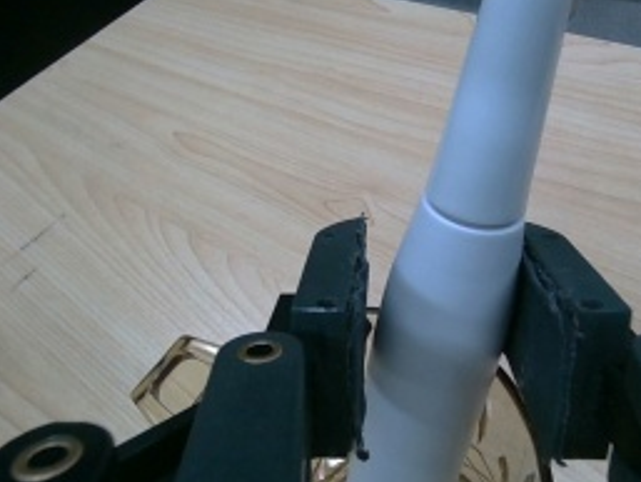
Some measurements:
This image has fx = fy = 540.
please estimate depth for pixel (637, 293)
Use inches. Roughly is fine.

8 inches

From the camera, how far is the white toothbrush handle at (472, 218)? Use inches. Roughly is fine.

3 inches

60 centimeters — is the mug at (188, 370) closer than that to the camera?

Yes

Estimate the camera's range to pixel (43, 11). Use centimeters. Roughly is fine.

127 centimeters

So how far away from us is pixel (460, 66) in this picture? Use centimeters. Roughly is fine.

33 centimeters

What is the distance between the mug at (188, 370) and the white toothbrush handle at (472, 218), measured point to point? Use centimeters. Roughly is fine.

20 centimeters

